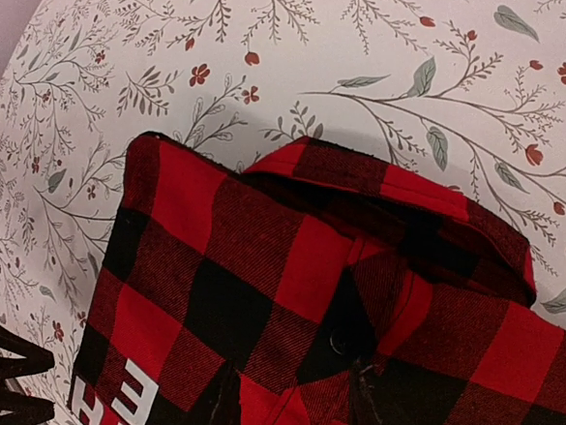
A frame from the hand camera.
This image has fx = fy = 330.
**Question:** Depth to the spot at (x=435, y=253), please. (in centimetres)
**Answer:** 14 centimetres

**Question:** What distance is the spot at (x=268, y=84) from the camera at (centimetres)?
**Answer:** 19 centimetres

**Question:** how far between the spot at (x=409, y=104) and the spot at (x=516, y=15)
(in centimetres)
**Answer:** 10 centimetres

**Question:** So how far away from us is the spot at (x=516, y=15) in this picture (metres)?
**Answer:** 0.14 metres

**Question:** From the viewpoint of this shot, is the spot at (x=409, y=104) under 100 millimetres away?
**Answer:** No

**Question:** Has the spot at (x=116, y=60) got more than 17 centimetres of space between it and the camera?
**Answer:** Yes

